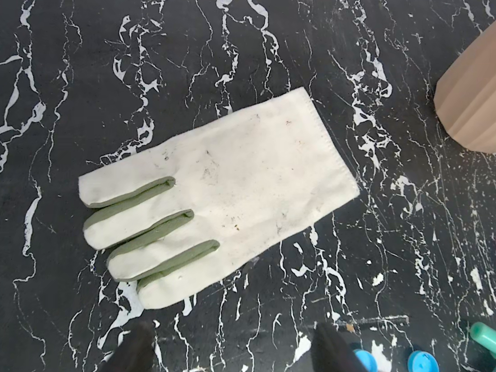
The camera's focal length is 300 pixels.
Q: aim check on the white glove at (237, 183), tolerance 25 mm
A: No.
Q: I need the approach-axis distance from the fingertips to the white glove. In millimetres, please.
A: 199
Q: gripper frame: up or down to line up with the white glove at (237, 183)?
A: down
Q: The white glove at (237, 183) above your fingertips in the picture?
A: Yes.
